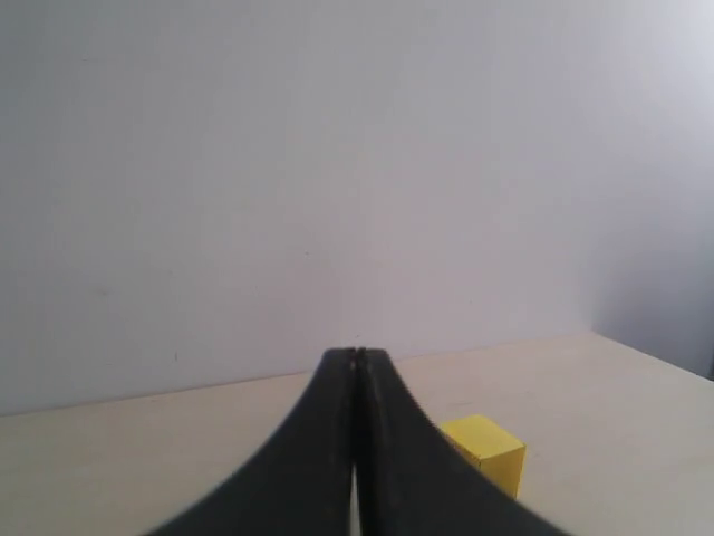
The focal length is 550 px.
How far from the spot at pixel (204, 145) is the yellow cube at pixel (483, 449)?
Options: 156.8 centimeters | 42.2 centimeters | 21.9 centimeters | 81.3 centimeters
42.2 centimeters
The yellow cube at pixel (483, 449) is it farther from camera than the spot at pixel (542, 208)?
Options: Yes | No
No
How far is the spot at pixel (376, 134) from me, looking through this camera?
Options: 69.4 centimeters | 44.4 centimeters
69.4 centimeters
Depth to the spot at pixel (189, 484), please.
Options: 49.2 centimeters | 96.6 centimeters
49.2 centimeters
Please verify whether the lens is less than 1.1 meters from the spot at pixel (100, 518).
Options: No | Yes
Yes
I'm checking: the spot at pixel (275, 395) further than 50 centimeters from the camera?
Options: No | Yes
Yes
